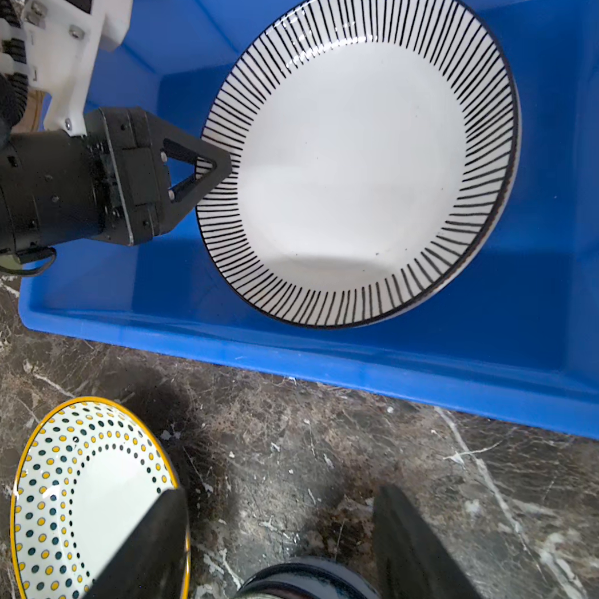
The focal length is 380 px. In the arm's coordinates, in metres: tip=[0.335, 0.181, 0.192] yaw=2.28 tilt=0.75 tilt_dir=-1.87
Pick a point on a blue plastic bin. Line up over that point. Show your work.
Blue plastic bin: pixel (385, 376)
Spot straight below the gripper: (397, 408)
Error right in the picture: about 0.012 m (as if seen from straight overhead; perspective puts the point's pixel left of the landing spot)
Error up in the picture: about 0.026 m
Picture right, in the arm's axes = (cos(yaw), sin(yaw)) = (cos(2.28), sin(2.28)) = (-0.651, 0.759)
Picture up, in the arm's axes = (-sin(yaw), cos(yaw)) = (-0.759, -0.651)
Move = error right * picture right + error up * picture up = 0.012 * (-0.651, 0.759) + 0.026 * (-0.759, -0.651) = (-0.028, -0.008) m
Target = tip + move = (0.335, 0.181) + (-0.028, -0.008) = (0.307, 0.173) m
Distance to move = sqrt((-0.028)^2 + (-0.008)^2) = 0.029 m
Lined up to begin with (within 0.02 m)? 0.029 >= 0.02, so no
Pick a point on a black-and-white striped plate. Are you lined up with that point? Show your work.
Black-and-white striped plate: pixel (356, 155)
Spot straight below the gripper: (397, 408)
Error right in the picture: about -0.013 m
Error up in the picture: about 0.152 m
Picture right, in the arm's axes = (cos(yaw), sin(yaw)) = (cos(2.28), sin(2.28)) = (-0.651, 0.759)
Picture up, in the arm's axes = (-sin(yaw), cos(yaw)) = (-0.759, -0.651)
Move = error right * picture right + error up * picture up = -0.013 * (-0.651, 0.759) + 0.152 * (-0.759, -0.651) = (-0.107, -0.109) m
Target = tip + move = (0.335, 0.181) + (-0.107, -0.109) = (0.228, 0.072) m
Distance to move = sqrt((-0.107)^2 + (-0.109)^2) = 0.153 m
Lined up (within 0.02 m)? 0.153 >= 0.02, so no
